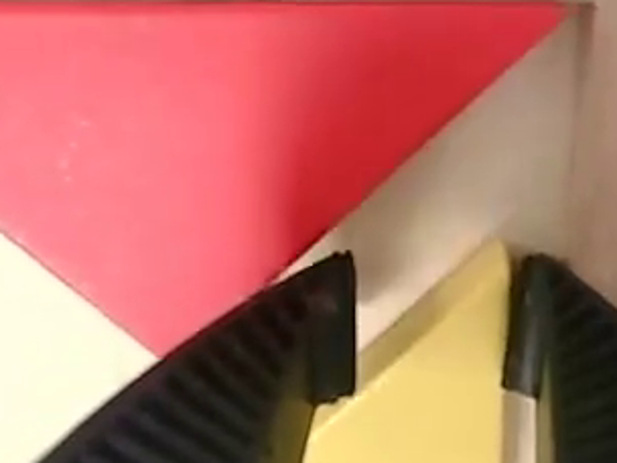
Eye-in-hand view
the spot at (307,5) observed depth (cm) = 10
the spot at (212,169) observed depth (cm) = 12
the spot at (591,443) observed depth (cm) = 9
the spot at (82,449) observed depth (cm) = 9
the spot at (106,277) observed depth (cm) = 12
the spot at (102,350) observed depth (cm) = 14
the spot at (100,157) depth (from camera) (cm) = 12
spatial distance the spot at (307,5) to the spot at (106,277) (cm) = 4
